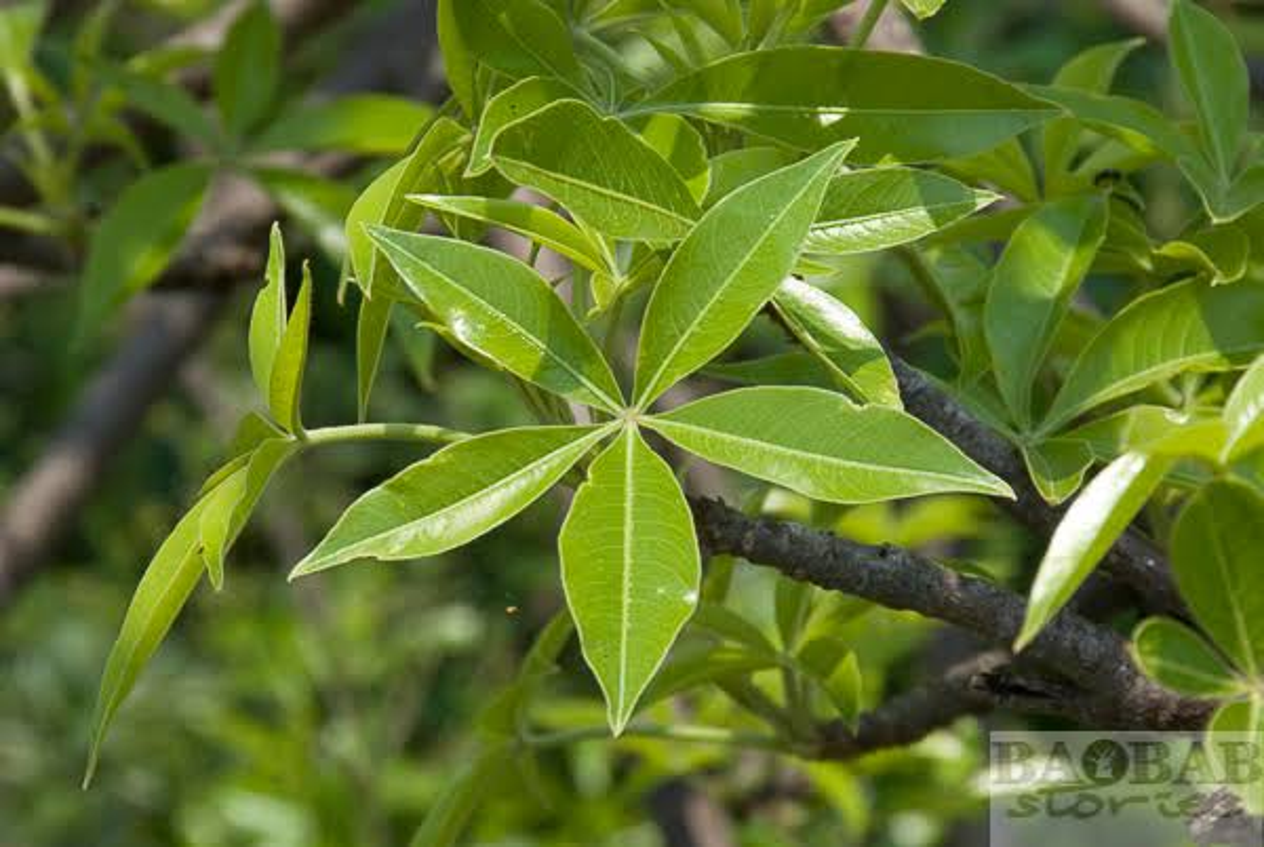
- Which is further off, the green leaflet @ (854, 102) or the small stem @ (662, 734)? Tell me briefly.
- Looks like the small stem.
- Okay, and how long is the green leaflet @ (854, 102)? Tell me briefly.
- It measures roughly 114mm.
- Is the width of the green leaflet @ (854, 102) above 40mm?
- no
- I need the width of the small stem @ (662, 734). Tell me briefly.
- 4mm wide.
